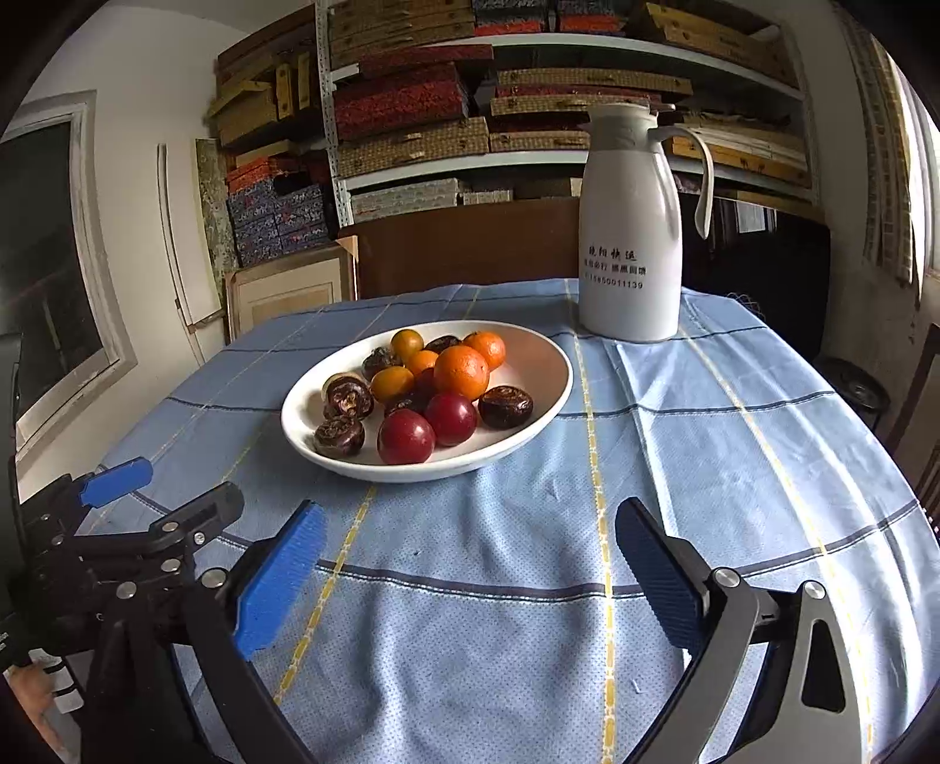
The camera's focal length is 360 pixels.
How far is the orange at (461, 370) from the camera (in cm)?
30.0
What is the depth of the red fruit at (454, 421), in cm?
25.8
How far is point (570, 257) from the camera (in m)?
1.12
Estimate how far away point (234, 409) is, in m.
0.38
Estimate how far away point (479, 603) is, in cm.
16.9
